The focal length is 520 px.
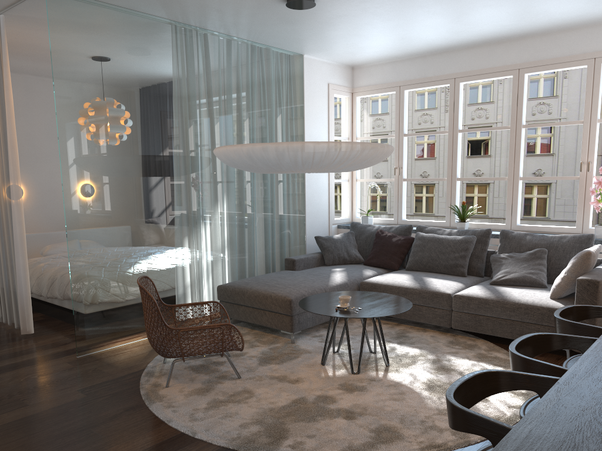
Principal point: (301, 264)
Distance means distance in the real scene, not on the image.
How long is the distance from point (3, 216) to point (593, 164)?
561 centimetres

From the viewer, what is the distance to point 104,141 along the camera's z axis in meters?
4.19

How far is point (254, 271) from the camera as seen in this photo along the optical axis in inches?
221

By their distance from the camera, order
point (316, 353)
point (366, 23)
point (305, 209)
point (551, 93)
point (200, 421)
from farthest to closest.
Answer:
point (551, 93)
point (305, 209)
point (366, 23)
point (316, 353)
point (200, 421)

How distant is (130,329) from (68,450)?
1866 millimetres

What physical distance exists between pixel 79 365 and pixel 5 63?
262 cm

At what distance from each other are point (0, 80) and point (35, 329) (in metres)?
2.28

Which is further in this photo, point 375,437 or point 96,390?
point 96,390

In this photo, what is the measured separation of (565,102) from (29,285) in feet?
195

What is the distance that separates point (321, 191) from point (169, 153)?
2.21 meters

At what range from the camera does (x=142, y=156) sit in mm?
4460

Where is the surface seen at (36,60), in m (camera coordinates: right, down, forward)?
(-3.06, -2.35, 6.00)

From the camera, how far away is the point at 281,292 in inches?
179

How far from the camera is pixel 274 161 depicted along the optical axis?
3.71m

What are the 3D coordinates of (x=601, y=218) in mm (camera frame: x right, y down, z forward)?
(29921, -4622, 51729)

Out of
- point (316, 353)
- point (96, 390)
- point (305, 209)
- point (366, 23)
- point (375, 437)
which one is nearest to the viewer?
point (375, 437)

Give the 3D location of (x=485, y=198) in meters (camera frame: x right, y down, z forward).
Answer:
(21.31, -7.66, 59.93)

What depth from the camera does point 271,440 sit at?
279 centimetres

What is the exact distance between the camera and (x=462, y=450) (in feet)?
8.79

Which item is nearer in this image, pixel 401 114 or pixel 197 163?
pixel 197 163

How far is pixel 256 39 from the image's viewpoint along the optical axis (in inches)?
205

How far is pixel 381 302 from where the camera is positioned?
389 centimetres

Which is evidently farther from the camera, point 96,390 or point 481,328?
point 481,328
